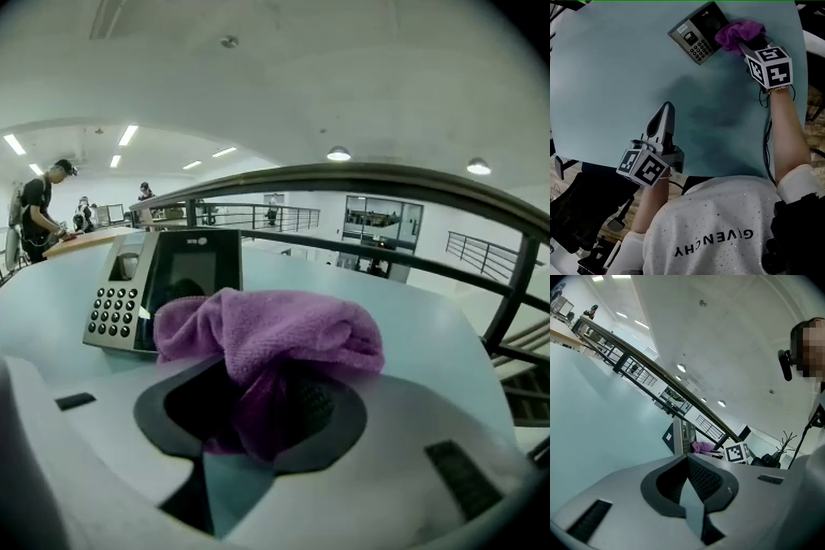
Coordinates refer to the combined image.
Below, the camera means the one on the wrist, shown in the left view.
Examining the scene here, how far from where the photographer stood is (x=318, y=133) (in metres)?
3.277

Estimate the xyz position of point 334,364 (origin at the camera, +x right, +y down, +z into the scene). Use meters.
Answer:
(0.030, 0.044, 0.074)

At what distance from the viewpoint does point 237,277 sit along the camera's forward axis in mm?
149

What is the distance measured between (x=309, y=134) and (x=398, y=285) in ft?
15.824

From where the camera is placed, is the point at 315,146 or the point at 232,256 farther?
the point at 315,146

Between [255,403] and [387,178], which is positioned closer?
[255,403]

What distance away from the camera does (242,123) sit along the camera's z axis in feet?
7.343

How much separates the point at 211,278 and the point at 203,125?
306.6 centimetres

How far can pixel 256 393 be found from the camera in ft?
0.244

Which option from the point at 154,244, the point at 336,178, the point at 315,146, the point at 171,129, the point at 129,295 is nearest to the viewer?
the point at 129,295

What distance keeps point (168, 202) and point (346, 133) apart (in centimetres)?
452.7

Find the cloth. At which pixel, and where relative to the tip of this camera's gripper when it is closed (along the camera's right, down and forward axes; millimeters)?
(265, 332), offset (18, -22, -26)

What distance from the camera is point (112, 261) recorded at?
0.120 meters

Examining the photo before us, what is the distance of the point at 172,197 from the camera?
2.855ft

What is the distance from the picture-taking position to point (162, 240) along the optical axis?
0.145 meters

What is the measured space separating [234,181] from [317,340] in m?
0.675

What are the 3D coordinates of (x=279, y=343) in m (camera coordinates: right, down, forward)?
(0.002, 0.032, 0.074)

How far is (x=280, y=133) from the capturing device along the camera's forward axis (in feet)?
9.599
